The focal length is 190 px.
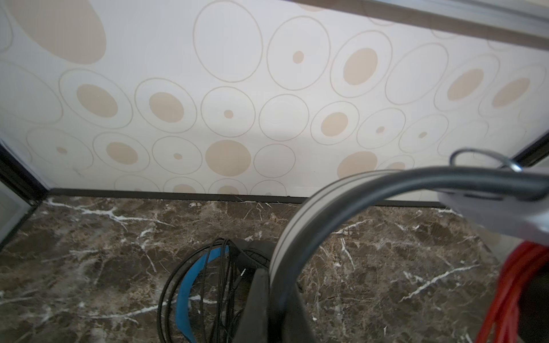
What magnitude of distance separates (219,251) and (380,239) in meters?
0.394

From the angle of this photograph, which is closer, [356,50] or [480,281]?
[356,50]

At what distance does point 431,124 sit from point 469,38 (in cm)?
16.2

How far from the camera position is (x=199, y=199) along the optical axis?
0.479 meters

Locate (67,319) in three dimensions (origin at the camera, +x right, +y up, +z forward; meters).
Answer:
(-0.323, -0.218, 0.301)

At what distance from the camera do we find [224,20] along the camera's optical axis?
0.895 feet

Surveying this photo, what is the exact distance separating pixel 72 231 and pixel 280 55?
51.1 centimetres

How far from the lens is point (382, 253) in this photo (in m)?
0.463

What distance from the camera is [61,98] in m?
0.324

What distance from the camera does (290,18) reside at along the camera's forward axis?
0.911ft

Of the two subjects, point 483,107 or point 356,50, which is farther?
point 483,107

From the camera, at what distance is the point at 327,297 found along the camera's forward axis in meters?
0.379

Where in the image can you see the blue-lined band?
(190, 285)

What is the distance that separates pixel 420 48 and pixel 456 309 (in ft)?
1.619

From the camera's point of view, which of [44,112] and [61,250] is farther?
[61,250]

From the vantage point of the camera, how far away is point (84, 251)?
365mm

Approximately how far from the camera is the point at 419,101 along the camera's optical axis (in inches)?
15.26

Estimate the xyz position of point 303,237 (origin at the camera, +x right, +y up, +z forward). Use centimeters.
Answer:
(1.1, -2.2, 6.6)
